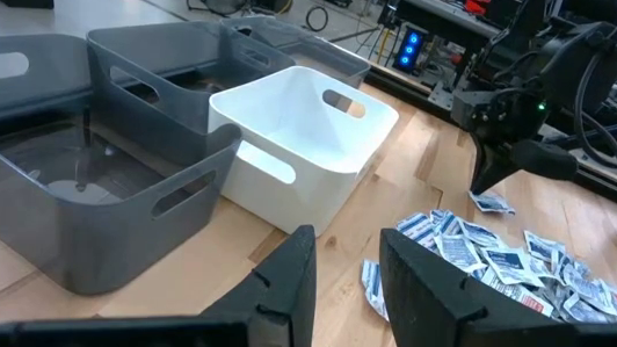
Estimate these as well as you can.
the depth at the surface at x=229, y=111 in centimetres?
34.2cm
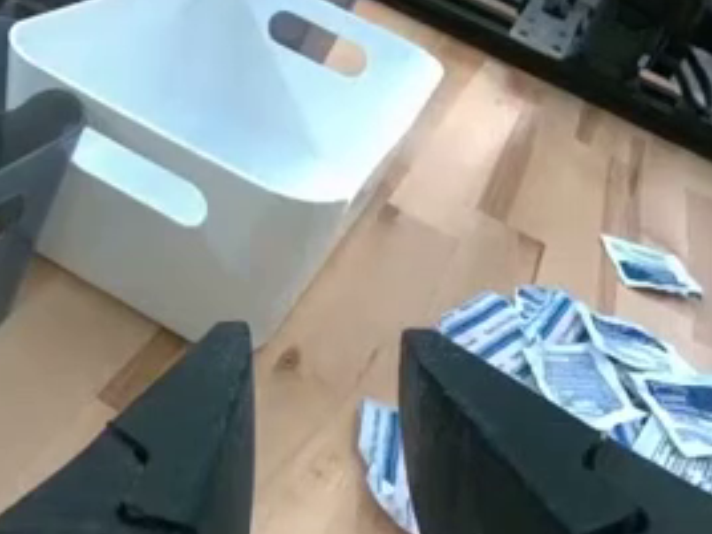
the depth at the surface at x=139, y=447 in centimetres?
7.2cm
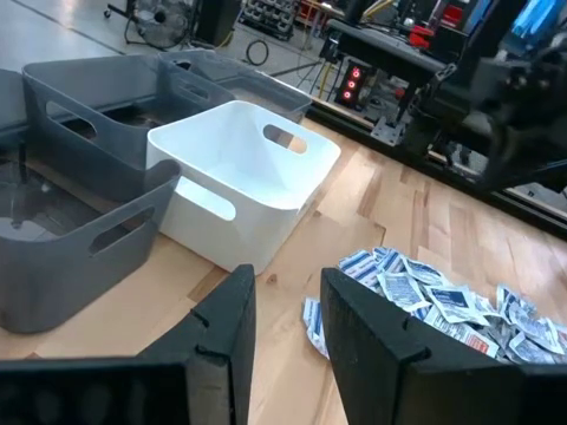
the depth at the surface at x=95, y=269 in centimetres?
24.9cm
